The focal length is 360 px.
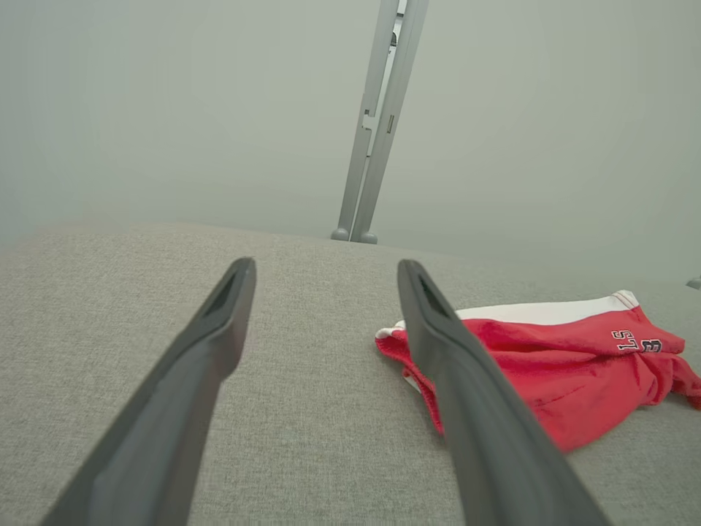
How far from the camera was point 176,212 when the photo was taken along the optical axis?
0.749 metres

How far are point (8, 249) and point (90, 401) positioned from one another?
26.8cm

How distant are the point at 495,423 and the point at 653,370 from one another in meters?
0.371

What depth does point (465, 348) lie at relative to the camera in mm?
78

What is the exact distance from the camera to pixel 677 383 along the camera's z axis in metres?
0.335

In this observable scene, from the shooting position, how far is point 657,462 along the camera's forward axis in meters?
0.285

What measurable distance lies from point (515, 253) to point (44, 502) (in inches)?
37.17

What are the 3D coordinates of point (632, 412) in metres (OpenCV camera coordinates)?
(0.239, 0.127, 0.321)

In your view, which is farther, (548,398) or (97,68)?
(97,68)

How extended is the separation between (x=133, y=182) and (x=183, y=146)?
14.0cm

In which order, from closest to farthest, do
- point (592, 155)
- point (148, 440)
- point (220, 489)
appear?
point (148, 440)
point (220, 489)
point (592, 155)

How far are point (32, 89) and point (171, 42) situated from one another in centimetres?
28.7

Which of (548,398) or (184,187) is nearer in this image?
(548,398)

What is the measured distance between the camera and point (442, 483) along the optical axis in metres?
0.235

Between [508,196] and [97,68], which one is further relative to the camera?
[508,196]

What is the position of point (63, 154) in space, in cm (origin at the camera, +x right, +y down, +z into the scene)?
(-58.2, -22.1, 65.3)

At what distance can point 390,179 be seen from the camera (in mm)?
777

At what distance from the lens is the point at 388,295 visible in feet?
1.282

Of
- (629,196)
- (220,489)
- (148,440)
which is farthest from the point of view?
(629,196)

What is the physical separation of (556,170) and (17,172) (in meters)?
1.151

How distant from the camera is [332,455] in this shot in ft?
0.764

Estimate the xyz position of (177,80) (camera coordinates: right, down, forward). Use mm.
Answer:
(-322, -341, 620)

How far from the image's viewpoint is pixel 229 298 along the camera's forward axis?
0.281 feet
